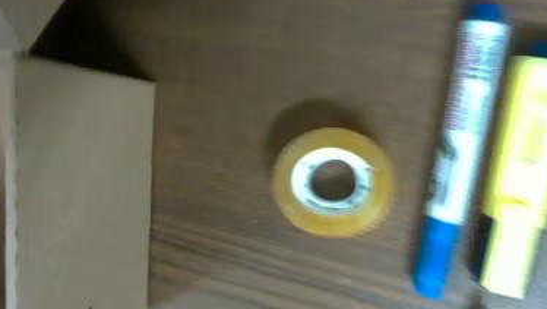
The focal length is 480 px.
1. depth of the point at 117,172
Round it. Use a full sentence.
From the lens, the point at 117,172 is about 24 cm away.
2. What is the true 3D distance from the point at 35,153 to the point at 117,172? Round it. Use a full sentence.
The point at 117,172 lies at a distance from the point at 35,153 of about 6 cm.
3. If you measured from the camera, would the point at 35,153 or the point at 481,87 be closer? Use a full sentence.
Comparing how far the point at 35,153 and the point at 481,87 are from the camera, the nearer is the point at 35,153.
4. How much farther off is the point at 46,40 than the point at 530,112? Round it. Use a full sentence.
Behind the point at 530,112, at a greater camera distance, sits the point at 46,40, by 8 cm.
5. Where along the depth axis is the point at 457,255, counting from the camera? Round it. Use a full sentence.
From the viewpoint of this photo, the point at 457,255 is 23 cm away.
